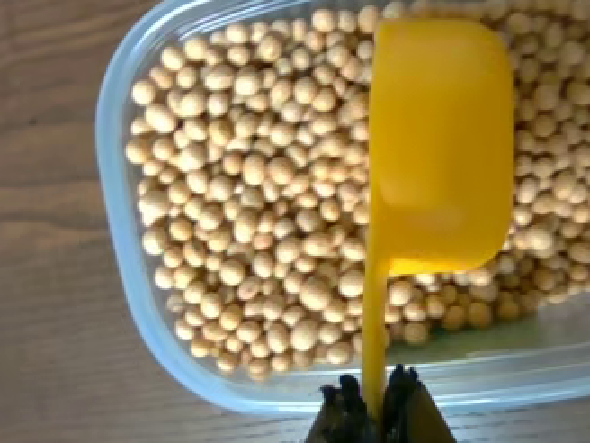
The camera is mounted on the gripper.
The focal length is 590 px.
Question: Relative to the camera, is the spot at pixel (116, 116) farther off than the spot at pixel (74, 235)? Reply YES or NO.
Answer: NO

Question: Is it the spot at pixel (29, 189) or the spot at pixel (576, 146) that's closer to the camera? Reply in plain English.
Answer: The spot at pixel (576, 146).

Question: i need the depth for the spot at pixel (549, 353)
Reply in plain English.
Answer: The spot at pixel (549, 353) sits about 14.0 centimetres away.

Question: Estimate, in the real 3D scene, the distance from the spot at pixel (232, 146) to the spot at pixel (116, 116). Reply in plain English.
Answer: approx 3.3 centimetres

